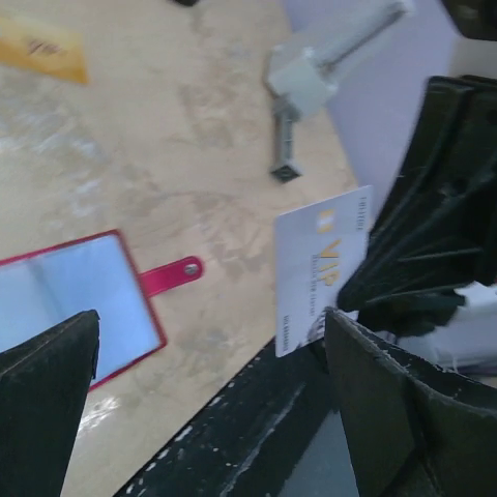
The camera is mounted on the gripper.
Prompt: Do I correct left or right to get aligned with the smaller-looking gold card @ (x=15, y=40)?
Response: That's left.

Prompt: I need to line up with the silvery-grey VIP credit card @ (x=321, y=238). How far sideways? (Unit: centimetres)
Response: Roughly 5.0 cm to the right for the silvery-grey VIP credit card @ (x=321, y=238).

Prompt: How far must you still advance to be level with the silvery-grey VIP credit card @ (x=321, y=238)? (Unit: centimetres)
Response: Looks like 4.9 cm.

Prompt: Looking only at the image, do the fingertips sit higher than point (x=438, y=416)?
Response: Yes.

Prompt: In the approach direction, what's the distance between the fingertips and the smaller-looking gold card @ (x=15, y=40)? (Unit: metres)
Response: 0.251 m in the pointing direction.

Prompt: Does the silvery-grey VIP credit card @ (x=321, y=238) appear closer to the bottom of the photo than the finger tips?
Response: No.

